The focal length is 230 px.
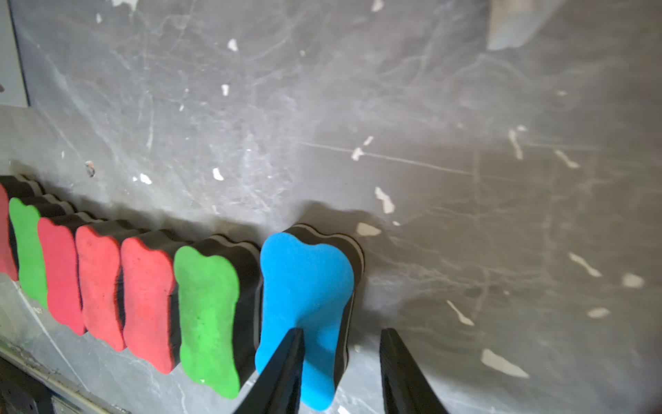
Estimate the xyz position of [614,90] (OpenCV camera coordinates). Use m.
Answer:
(0.083, -0.033, 0.070)

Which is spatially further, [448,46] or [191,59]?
[191,59]

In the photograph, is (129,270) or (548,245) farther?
(129,270)

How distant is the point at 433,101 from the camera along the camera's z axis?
0.085 metres

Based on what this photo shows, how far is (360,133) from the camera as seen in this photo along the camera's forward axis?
9.6 cm

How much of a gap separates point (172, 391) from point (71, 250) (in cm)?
11.2

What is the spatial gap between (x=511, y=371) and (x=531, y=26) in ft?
0.380

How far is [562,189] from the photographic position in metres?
0.078

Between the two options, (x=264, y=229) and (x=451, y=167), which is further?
(x=264, y=229)

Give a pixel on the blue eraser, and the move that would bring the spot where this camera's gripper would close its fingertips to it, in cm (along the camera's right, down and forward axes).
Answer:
(304, 279), offset (-1.4, -2.5, -0.5)

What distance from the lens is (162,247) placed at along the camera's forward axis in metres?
0.123

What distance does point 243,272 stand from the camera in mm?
107

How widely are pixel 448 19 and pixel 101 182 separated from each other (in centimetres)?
21.4

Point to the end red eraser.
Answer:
[6, 233]

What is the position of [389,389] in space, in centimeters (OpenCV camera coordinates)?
(1.8, 6.0, 8.2)

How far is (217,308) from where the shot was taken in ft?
0.364

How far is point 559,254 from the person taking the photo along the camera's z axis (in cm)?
8.1

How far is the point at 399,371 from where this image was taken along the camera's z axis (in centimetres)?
7.1

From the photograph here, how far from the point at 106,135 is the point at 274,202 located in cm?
12.4
